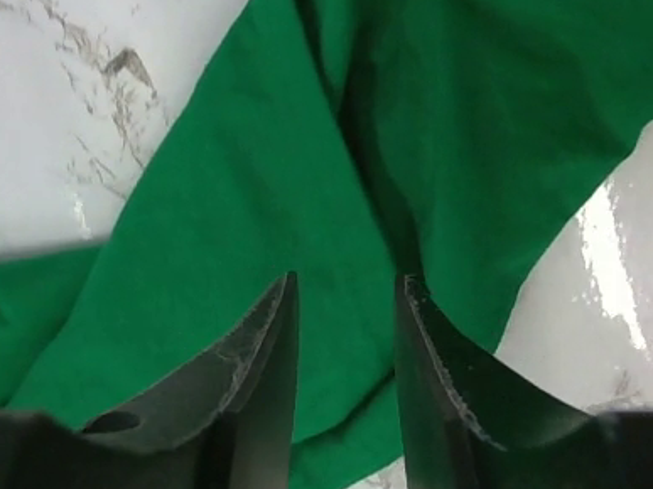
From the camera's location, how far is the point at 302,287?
244 mm

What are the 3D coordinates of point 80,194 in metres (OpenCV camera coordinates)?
(-0.099, -0.020, 0.268)

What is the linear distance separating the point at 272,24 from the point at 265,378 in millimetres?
156

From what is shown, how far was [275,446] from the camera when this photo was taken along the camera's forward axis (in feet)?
0.337

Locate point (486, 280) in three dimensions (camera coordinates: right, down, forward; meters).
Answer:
(0.055, 0.012, 0.224)

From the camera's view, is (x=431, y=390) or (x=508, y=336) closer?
(x=431, y=390)

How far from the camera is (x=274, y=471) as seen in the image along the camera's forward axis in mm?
101

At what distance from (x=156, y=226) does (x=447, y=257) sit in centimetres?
10.9

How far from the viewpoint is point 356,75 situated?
22.2 centimetres

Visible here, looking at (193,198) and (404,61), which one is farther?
(193,198)

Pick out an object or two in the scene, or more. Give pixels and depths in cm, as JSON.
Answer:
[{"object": "green t-shirt", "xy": [439, 83], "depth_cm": 21.2}]

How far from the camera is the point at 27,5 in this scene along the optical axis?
24.6 cm

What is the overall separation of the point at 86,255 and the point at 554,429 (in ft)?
0.780

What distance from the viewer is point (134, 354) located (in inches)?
10.29

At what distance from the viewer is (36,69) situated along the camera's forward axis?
25.4cm

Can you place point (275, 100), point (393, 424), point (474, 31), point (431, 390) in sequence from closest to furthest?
point (431, 390), point (474, 31), point (275, 100), point (393, 424)

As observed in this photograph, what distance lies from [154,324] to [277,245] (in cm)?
5.9

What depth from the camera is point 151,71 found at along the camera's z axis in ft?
0.799
